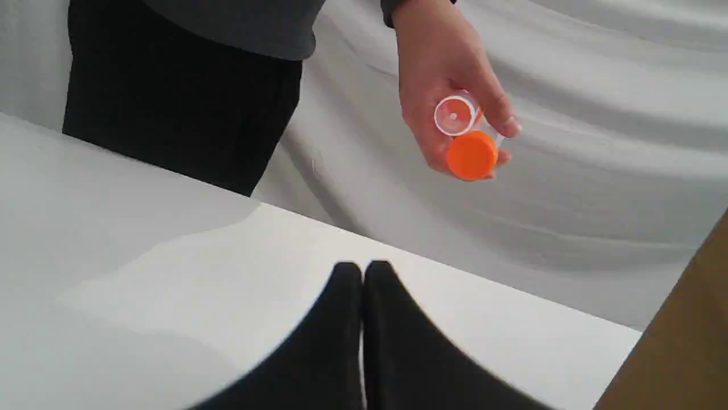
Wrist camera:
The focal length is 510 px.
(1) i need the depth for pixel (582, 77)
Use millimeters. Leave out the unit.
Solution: 1108
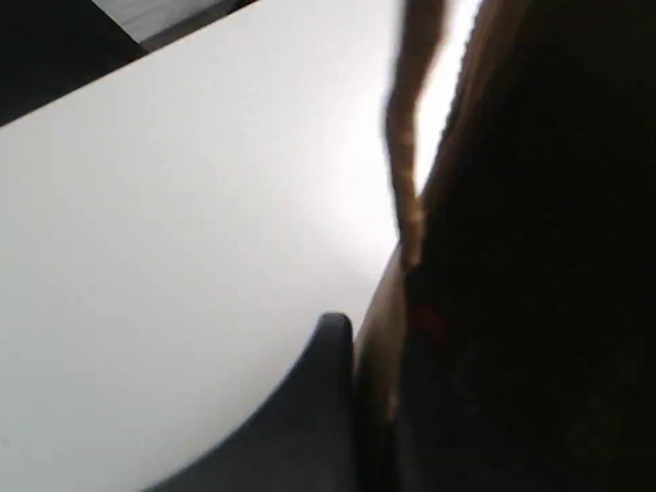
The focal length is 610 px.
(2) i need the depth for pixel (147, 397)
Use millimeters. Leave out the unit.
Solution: 386
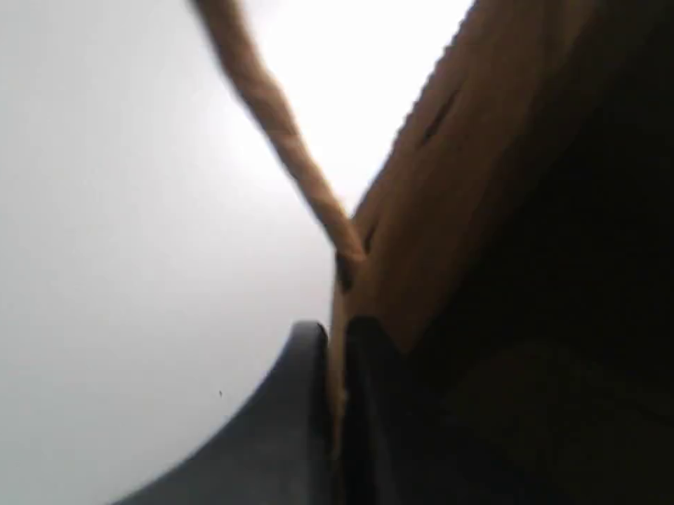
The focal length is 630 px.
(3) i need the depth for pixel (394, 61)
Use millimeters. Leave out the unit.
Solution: 486
